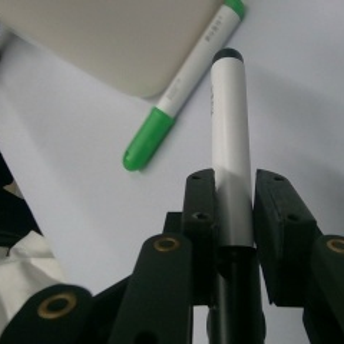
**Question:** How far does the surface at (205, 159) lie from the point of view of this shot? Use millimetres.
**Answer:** 196 millimetres.

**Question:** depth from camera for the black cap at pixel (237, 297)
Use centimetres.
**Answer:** 8 centimetres.

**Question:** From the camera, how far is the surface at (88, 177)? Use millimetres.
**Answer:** 270 millimetres.

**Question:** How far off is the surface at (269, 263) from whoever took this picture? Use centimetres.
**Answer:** 8 centimetres.

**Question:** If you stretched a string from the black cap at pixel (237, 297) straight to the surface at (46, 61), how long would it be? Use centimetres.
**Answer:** 39 centimetres.

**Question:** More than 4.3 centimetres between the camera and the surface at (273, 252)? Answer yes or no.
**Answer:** Yes.

